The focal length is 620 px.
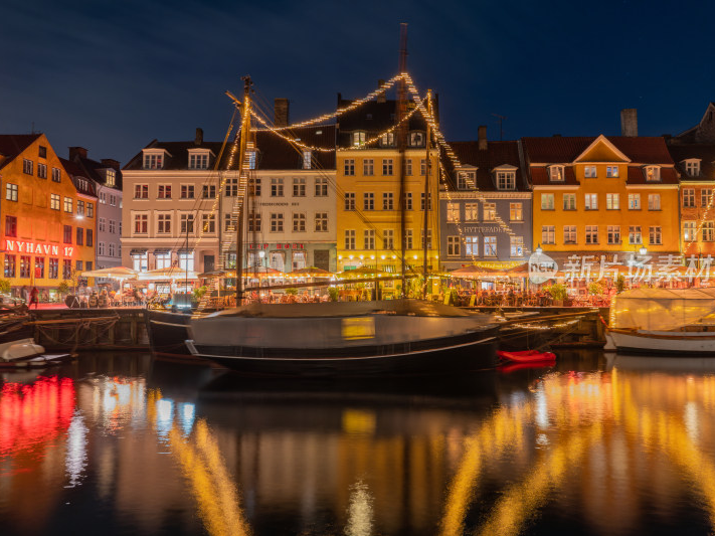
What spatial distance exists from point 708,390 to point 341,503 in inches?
660

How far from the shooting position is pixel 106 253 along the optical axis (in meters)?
64.1

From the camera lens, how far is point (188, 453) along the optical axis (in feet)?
44.6

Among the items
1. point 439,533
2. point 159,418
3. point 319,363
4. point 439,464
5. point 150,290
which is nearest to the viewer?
point 439,533

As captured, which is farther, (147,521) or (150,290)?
(150,290)

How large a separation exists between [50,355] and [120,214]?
1554 inches

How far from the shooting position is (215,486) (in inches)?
443

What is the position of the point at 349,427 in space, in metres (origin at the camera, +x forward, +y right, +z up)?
(16.09, -0.21, -4.12)

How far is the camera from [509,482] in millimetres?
11391

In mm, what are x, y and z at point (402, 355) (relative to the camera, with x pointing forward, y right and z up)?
(22462, 1623, -3142)

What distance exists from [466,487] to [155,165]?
46878 mm

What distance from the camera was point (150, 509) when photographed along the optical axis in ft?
33.2

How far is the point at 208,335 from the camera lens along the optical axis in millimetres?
23830

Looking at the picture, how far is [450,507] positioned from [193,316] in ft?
61.7

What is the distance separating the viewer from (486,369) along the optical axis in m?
24.6

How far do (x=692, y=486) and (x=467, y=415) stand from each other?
6.88 meters

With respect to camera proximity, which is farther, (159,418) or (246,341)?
(246,341)

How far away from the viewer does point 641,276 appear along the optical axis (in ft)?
135

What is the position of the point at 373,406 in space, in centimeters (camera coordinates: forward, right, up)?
(1890, 48, -420)

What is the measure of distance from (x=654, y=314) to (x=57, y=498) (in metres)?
29.2

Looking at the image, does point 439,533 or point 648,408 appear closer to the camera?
point 439,533

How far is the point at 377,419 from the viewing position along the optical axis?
1707 centimetres

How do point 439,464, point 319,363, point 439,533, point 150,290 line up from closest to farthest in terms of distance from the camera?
point 439,533, point 439,464, point 319,363, point 150,290
